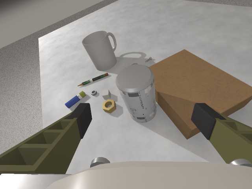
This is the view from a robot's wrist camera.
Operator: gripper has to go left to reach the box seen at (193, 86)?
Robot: no
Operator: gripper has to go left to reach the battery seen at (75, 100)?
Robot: yes
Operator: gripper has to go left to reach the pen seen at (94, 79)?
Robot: yes
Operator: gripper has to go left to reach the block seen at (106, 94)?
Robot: yes
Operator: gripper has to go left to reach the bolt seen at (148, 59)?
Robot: no
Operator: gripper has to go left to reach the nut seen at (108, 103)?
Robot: yes
